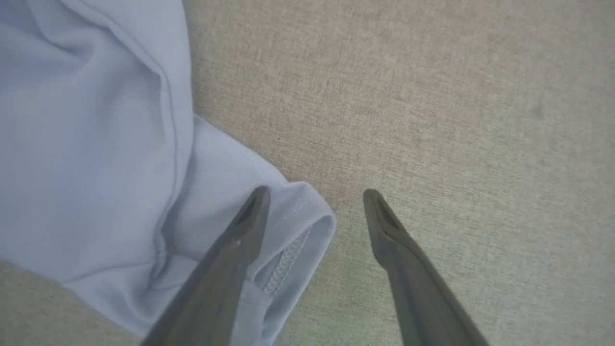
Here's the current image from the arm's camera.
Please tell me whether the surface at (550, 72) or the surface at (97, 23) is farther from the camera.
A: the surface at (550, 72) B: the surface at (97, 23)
A
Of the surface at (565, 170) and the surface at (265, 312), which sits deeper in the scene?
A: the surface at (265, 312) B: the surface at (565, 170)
B
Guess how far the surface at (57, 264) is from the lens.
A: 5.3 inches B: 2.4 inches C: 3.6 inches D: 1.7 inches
C
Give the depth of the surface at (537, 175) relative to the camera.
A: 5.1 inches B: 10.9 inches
A
